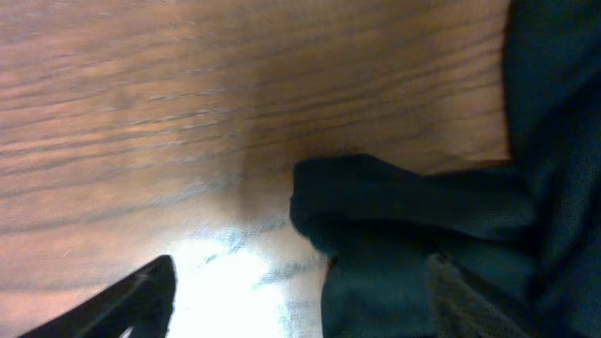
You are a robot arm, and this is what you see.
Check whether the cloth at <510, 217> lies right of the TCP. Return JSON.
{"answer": true}
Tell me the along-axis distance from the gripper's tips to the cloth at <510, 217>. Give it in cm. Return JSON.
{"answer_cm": 4.1}
